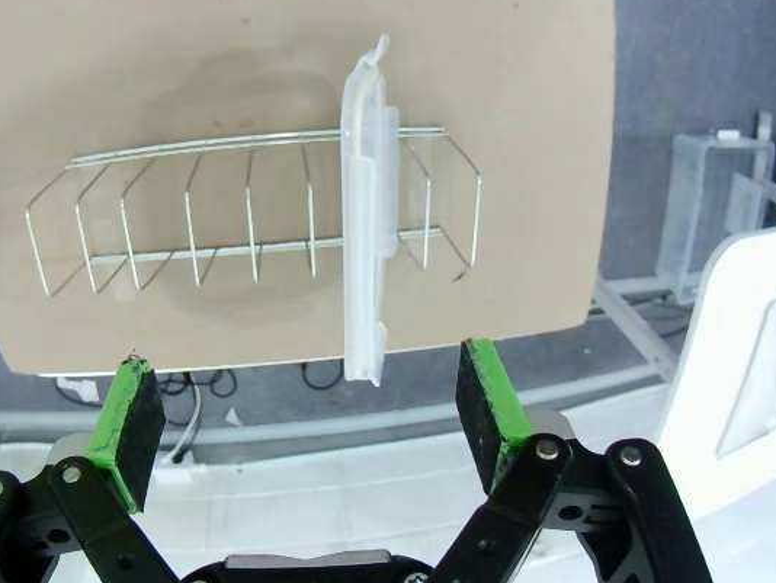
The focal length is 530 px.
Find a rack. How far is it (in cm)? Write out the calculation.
Location: (202, 255)
Endpoints: (179, 142), (188, 260)
Size in the image = sqrt((188 - 179)^2 + (260 - 142)^2) = 118 px
True size ≈ 9.8 cm
Distance = focal length * true size / size in the image = 530 * 9.8 / 118 = 44.0 cm
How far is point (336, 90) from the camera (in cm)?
39.0
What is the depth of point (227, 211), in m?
0.422
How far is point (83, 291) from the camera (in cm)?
44.2
